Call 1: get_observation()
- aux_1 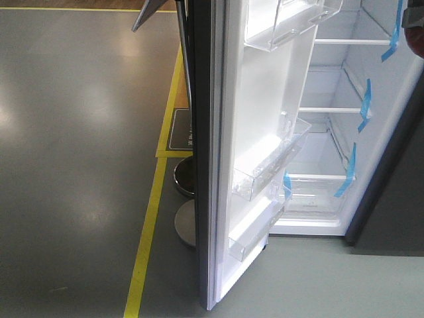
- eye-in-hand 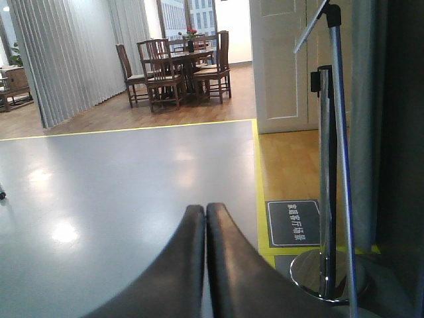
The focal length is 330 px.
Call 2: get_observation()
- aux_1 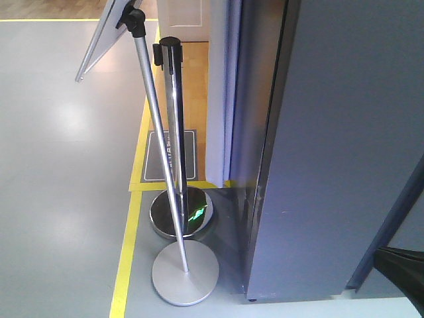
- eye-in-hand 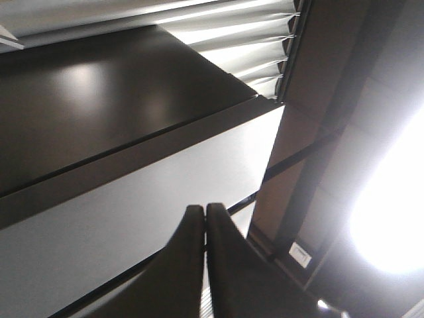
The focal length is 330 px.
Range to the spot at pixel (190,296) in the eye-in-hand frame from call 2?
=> 6.4 centimetres.
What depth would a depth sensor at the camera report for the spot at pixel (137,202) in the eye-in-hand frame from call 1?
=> 206.7 centimetres.
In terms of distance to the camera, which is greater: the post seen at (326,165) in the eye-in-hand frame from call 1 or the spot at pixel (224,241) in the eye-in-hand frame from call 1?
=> The post seen at (326,165) in the eye-in-hand frame from call 1.
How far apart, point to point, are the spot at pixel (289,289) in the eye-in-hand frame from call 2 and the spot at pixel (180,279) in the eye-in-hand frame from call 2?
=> 2.3 centimetres.
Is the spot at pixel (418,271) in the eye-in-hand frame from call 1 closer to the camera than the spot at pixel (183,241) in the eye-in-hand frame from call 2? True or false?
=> False.
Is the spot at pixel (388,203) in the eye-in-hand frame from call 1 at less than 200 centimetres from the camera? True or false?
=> True.
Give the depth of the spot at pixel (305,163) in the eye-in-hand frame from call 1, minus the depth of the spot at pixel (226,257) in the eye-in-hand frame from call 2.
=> 224.5 centimetres.
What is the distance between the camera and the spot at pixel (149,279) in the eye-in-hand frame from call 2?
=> 7.1 centimetres.
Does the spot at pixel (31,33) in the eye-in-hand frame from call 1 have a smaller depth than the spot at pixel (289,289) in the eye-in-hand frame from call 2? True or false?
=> False.
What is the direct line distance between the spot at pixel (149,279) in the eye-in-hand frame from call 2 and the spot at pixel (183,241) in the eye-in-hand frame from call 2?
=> 1.9 centimetres.
